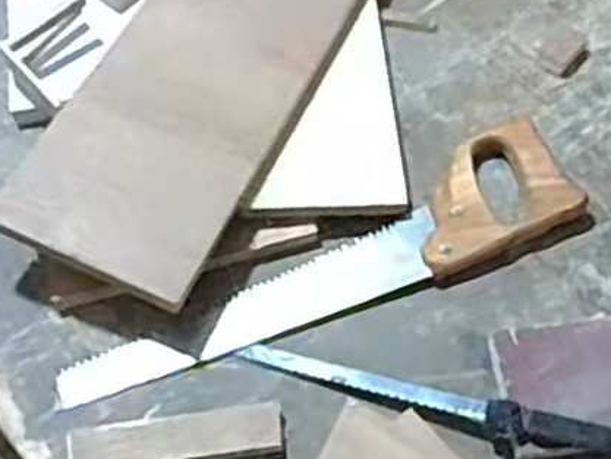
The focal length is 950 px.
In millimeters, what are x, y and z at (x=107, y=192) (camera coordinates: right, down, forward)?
(-145, -27, 702)

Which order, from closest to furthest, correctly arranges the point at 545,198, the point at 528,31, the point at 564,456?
the point at 564,456, the point at 545,198, the point at 528,31

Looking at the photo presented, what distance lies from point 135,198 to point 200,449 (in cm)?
18.5

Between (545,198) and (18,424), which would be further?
(545,198)

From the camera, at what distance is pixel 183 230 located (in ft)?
2.280

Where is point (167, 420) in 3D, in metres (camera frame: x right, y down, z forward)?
(-0.097, 0.135, 0.683)

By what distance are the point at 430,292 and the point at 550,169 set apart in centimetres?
14.9

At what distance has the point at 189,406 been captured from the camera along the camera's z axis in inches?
27.14

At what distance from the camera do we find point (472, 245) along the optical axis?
2.388 feet

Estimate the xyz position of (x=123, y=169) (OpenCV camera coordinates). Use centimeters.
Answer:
(-13.5, -4.5, 70.9)

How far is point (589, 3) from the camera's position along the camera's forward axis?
88.8cm

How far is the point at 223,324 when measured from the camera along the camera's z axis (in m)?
0.724

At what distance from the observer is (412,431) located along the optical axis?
656 millimetres

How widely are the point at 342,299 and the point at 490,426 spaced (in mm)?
147

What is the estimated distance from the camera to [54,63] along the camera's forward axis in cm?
80.9

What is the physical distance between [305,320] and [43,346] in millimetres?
196

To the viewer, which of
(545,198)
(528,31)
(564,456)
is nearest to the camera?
(564,456)

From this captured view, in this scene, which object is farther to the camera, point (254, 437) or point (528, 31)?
point (528, 31)

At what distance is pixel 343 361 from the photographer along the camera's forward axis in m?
0.712

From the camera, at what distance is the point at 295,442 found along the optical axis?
2.228ft

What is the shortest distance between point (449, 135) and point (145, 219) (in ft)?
0.890

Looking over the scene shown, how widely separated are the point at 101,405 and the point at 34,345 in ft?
0.247
